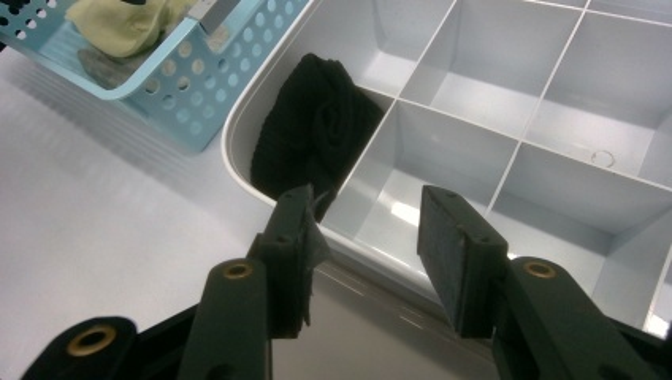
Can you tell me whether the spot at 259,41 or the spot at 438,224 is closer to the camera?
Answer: The spot at 438,224.
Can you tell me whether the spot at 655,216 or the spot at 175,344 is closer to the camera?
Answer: The spot at 175,344.
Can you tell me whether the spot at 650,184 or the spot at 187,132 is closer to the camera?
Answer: The spot at 650,184.
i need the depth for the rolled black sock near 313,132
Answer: 17.3 cm.
